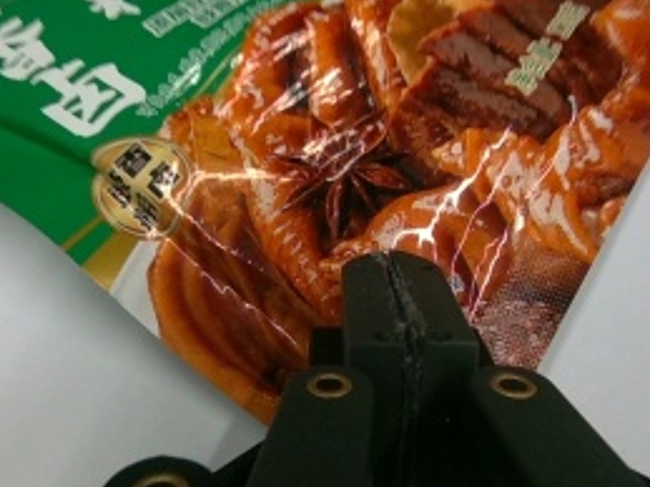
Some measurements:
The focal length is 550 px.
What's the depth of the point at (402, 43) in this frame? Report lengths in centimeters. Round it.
roughly 14 centimeters

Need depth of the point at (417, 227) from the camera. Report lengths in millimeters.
roughly 122 millimeters

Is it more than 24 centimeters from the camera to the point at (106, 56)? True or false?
false

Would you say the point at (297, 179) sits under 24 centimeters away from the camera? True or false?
true

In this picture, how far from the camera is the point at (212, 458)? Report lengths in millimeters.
roughly 112 millimeters

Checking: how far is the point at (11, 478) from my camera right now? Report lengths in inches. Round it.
roughly 4 inches

